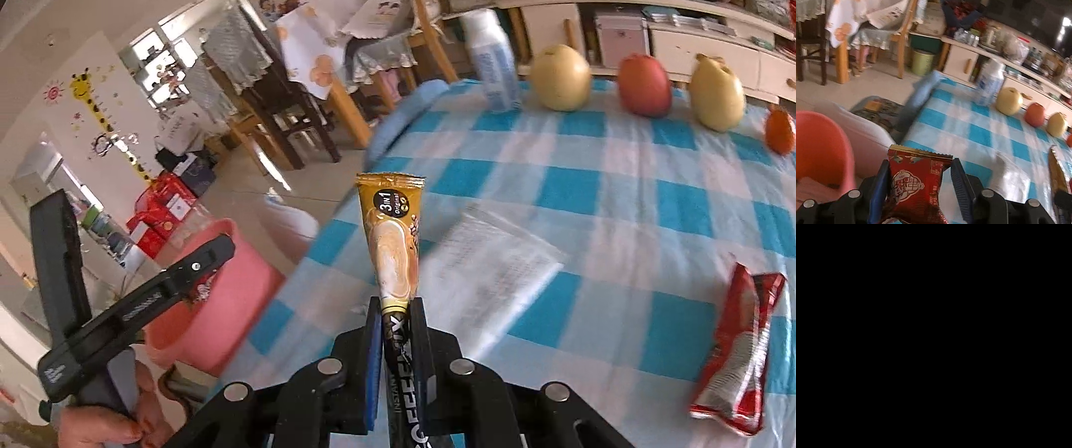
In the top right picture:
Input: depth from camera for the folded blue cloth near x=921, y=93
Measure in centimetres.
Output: It's roughly 39.6 cm from the lens.
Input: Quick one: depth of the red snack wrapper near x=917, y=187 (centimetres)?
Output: About 9.7 cm from the camera.
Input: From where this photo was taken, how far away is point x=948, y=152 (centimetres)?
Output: Looks like 27.5 cm.
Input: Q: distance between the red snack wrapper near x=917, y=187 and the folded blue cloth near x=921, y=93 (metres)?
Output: It comes to 0.315 m.
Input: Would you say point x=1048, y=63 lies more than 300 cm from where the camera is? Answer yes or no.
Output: No.
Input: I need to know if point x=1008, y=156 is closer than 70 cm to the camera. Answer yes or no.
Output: Yes.
